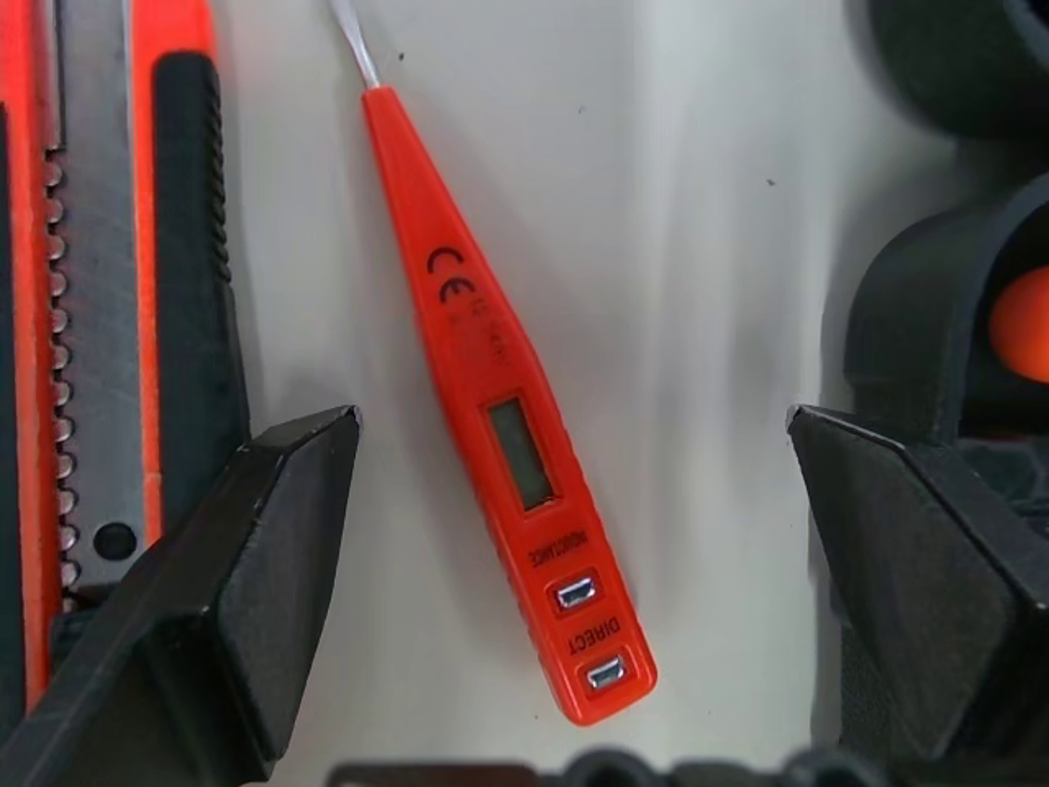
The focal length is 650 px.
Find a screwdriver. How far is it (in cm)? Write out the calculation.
Pixel: (494, 389)
Edges: (432, 373), (527, 337)
Span in the image = √((527 - 432)² + (373 - 337)²) = 102 px
Physical span ≈ 1.6 cm
Distance from the camera = focal length · physical span / span in the image = 650 · 1.6 / 102 = 10.2 cm
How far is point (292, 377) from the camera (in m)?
0.098
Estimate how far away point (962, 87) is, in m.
0.113
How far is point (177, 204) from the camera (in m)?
0.085
